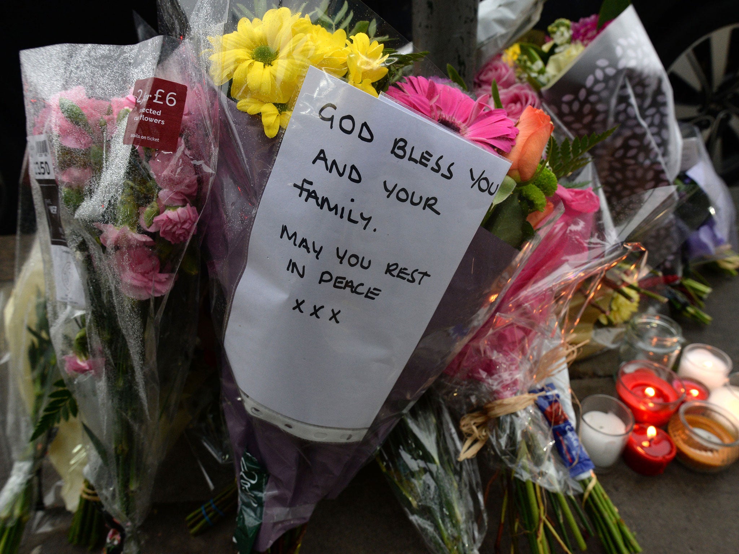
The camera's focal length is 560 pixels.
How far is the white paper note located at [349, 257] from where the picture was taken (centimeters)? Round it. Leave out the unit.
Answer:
42
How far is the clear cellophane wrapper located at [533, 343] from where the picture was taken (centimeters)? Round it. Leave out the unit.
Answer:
58
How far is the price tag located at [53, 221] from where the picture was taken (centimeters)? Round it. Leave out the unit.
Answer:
54
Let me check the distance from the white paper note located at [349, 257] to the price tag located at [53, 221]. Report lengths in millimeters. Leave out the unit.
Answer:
315
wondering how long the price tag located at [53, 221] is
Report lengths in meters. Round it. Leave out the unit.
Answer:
0.17
